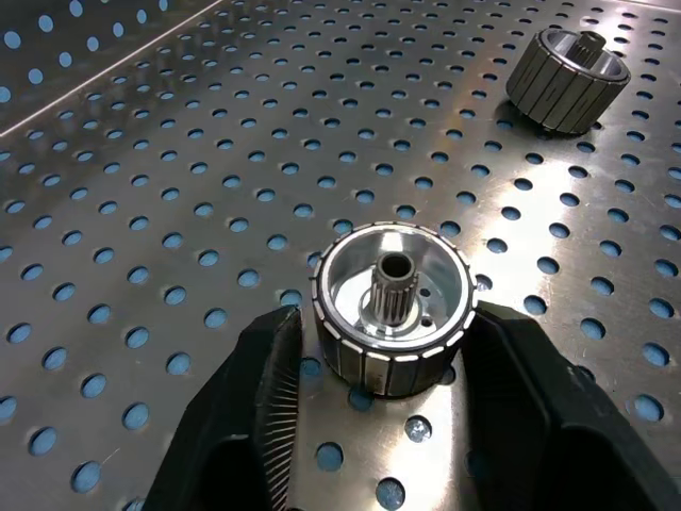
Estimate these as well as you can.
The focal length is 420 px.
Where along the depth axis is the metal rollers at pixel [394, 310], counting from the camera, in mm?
88

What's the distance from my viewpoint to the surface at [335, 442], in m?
0.096

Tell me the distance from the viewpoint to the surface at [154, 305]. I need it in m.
0.119

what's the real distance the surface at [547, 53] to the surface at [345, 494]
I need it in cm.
15.8

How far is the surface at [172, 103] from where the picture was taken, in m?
0.182

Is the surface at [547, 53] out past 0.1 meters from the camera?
yes

